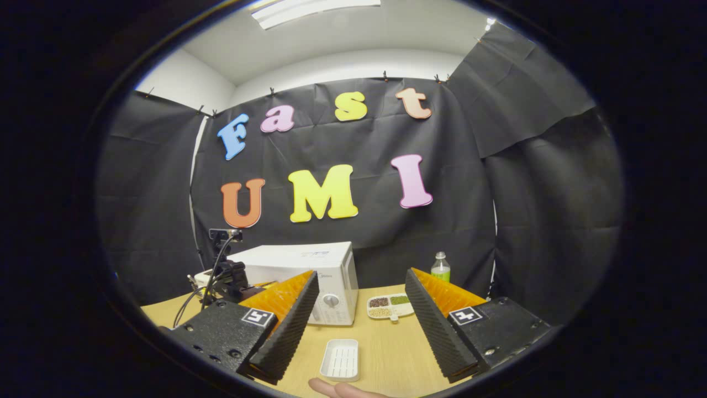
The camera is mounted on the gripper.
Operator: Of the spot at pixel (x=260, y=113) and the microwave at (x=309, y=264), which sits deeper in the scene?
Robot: the spot at pixel (x=260, y=113)
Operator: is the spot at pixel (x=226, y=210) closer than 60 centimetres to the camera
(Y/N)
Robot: N
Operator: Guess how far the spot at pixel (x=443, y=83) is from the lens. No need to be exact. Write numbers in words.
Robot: ninety centimetres
